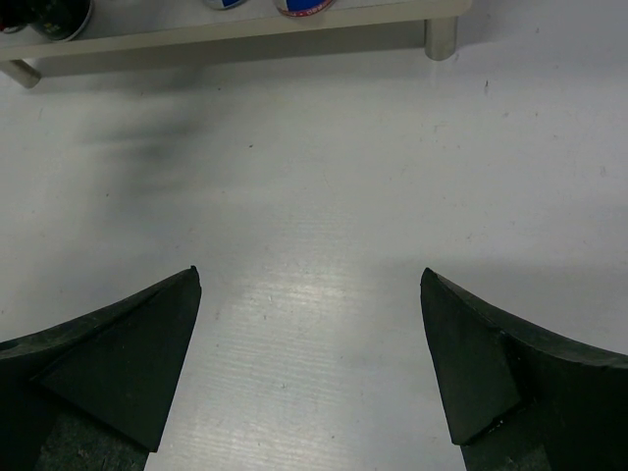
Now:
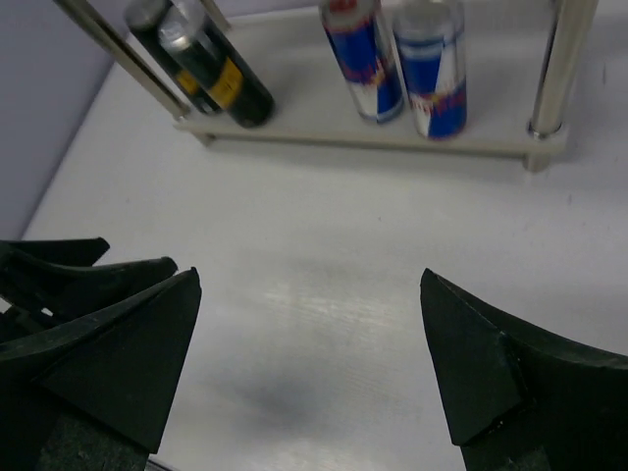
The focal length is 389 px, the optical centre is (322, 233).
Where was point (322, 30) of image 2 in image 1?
out of view
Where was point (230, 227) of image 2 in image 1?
[61, 185]
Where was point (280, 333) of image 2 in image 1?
hidden
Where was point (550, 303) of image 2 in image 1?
[476, 221]
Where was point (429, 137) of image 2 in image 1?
[292, 13]
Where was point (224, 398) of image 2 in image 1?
hidden
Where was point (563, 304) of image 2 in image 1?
[492, 220]
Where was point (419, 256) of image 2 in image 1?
[304, 185]
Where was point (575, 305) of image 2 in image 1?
[506, 219]
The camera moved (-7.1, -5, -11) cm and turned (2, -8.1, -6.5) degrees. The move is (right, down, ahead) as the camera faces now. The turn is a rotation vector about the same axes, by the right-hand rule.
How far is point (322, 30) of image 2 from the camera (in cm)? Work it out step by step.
In image 1: out of view, so can't triangulate
Estimated depth ≈ 50.9 cm
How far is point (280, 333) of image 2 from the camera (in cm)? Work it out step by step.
In image 1: hidden, so can't triangulate
Estimated depth ≈ 43.8 cm
